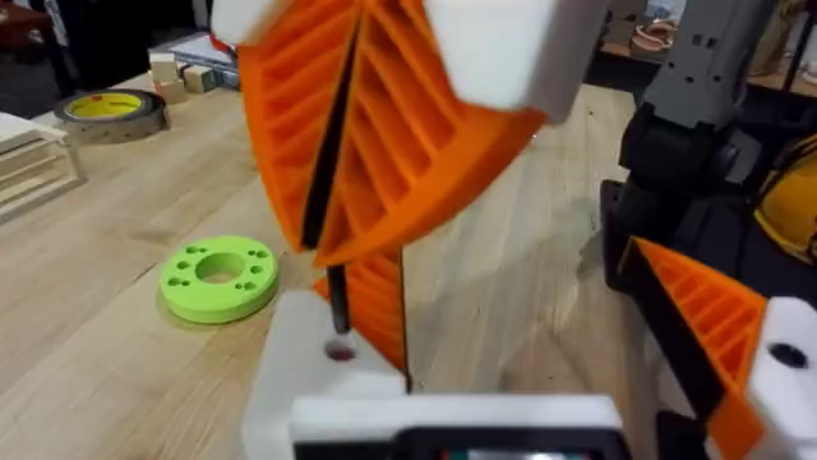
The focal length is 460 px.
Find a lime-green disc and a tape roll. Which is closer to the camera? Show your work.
Lime-green disc: pixel (220, 274), depth ≈ 39.3 cm
Tape roll: pixel (109, 115), depth ≈ 57.5 cm
Depths: 39.3 < 57.5
Closer to the camera: lime-green disc
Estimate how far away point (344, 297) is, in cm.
11.5
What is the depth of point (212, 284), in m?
0.383
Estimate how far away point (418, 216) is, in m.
0.112
